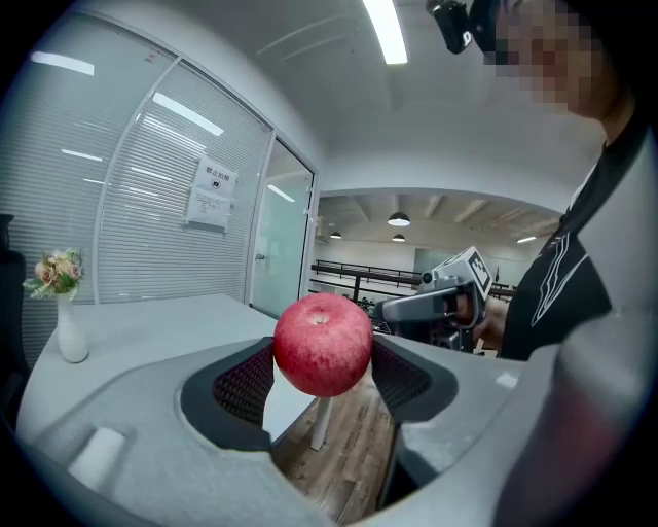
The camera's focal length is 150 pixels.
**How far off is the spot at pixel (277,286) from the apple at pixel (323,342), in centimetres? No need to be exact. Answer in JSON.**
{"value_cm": 211}

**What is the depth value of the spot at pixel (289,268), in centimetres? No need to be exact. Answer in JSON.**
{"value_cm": 211}

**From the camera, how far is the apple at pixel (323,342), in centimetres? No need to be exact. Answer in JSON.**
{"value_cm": 7}

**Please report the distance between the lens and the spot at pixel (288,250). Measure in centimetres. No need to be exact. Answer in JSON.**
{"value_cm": 207}

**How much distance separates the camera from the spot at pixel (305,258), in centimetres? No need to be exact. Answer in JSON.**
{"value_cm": 219}

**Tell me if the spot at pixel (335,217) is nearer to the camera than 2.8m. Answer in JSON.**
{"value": false}

